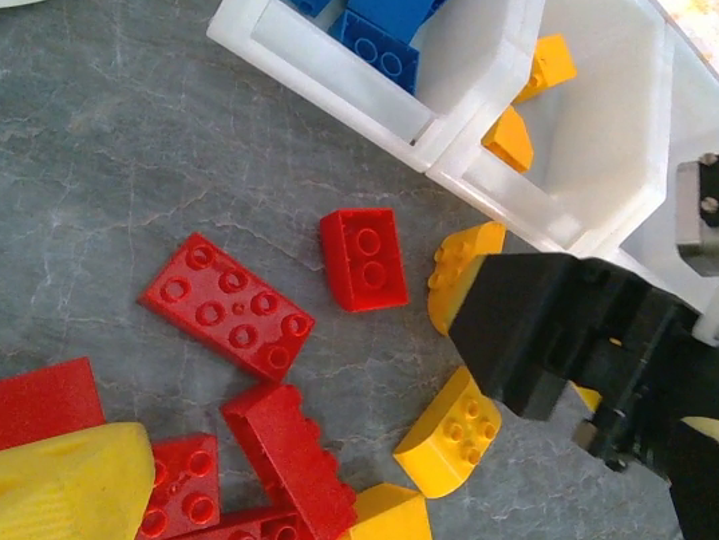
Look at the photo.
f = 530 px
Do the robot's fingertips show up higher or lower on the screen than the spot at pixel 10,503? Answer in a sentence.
The robot's fingertips are higher in the picture.
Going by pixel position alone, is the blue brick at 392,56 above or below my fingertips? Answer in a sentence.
The blue brick at 392,56 appears above the fingertips in the image.
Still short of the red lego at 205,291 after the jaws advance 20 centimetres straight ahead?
No
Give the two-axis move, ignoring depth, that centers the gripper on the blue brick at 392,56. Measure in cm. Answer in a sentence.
Translate 0.8 centimetres left and 4.3 centimetres up.
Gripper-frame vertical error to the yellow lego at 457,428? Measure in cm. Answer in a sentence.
It's 12.0 centimetres down in the gripper's frame.
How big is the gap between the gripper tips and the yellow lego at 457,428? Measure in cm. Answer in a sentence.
That's about 17.7 centimetres.
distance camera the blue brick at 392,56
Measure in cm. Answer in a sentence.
The depth is 27.9 centimetres.
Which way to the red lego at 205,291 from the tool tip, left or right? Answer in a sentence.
I'd say left.
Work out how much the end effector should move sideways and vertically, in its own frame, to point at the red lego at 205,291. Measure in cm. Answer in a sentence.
You'd move 7.9 centimetres left and 3.2 centimetres down.
